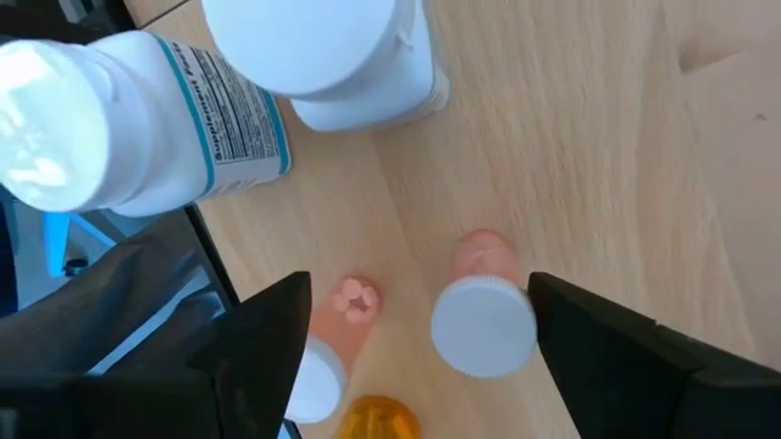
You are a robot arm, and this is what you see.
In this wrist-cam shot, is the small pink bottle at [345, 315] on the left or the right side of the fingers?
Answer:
left
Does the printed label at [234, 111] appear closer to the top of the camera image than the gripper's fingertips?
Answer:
Yes
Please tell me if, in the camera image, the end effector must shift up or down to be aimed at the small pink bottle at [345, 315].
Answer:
down
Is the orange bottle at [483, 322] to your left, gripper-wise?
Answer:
No
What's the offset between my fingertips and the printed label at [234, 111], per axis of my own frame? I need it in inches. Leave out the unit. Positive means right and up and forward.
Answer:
[-2.4, 1.7, 1.6]
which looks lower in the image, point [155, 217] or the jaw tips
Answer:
The jaw tips
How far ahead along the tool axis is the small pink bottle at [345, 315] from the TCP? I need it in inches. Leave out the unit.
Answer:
1.7
